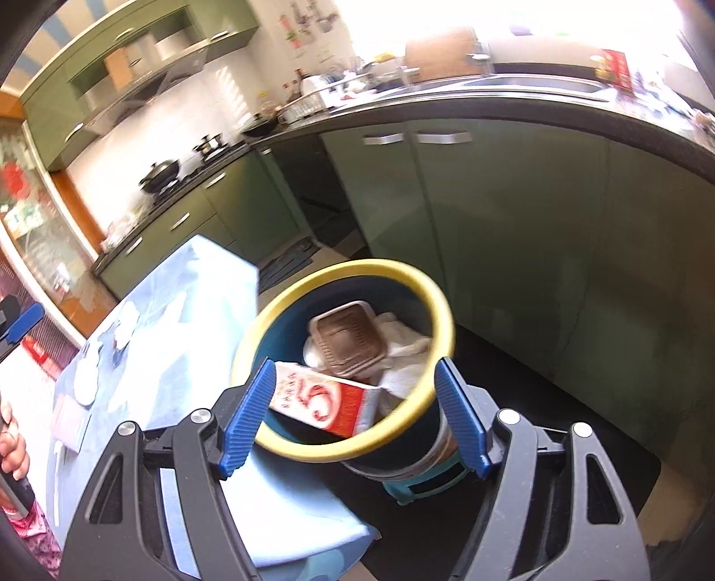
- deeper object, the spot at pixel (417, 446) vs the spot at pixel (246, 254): The spot at pixel (246, 254)
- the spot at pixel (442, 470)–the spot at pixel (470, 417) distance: 507 mm
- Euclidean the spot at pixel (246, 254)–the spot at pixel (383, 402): 1638 mm
